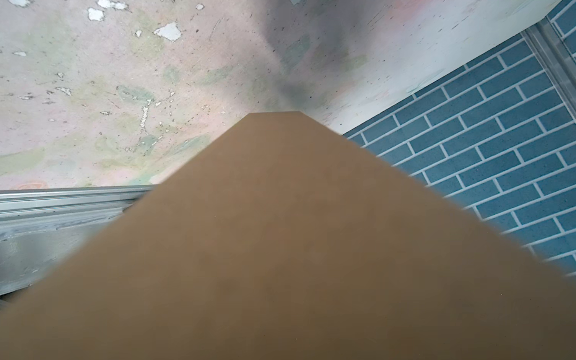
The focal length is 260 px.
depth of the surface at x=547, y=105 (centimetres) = 64.4
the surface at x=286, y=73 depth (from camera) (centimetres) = 28.4
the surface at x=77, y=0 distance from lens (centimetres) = 12.3
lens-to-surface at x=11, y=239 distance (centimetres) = 30.9
